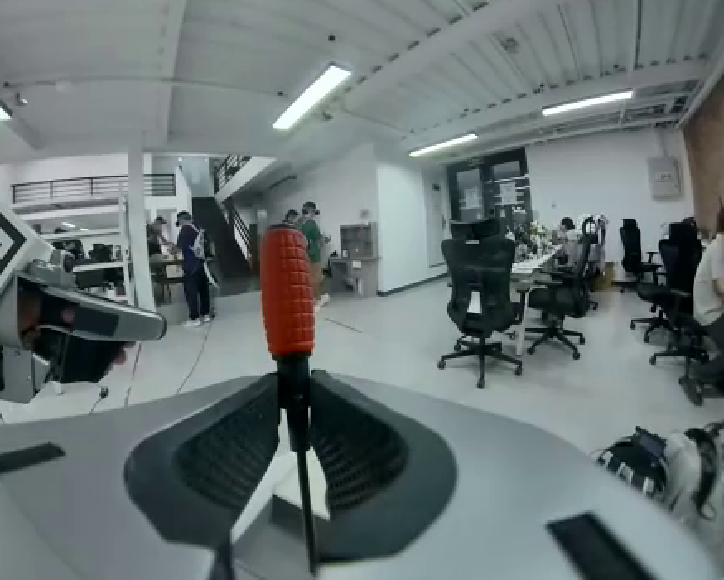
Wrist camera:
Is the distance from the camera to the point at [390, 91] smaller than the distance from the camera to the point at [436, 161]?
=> yep
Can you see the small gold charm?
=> nope
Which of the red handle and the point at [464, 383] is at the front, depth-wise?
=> the red handle
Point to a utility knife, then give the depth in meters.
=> not found
